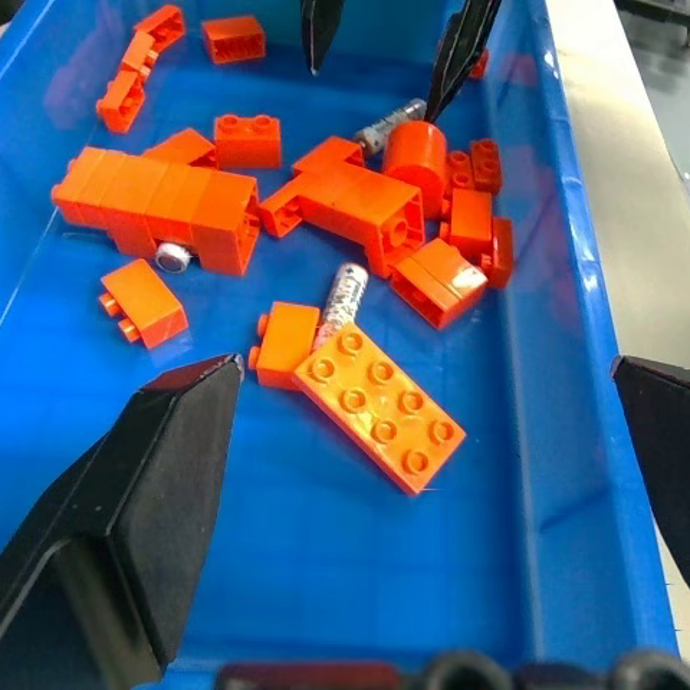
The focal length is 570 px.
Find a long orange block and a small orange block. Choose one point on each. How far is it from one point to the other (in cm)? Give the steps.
Long orange block: at (285, 329), depth ~ 20.9 cm
Small orange block: at (348, 377), depth ~ 19.5 cm
Gap across the image ~ 2.9 cm
Depth gap = 20.9 - 19.5 = 1.4 cm
Total distance = sqrt(gap across the image**2 + depth gap**2) = sqrt(2.9**2 + 1.4**2) = 3.2 cm
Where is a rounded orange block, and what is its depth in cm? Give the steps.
Pixel: (416, 151)
Edge pixels: (383, 169), (446, 169)
Apparent size = 446 - 383 = 63 px
True size ~ 2.8 cm
Depth = focal length * true size / apparent size = 570 * 2.8 / 63 = 25.3 cm
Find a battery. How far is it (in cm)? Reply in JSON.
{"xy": [351, 279], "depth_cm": 22.2}
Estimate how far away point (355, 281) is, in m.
0.222
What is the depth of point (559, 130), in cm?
22.4
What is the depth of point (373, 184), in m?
0.239
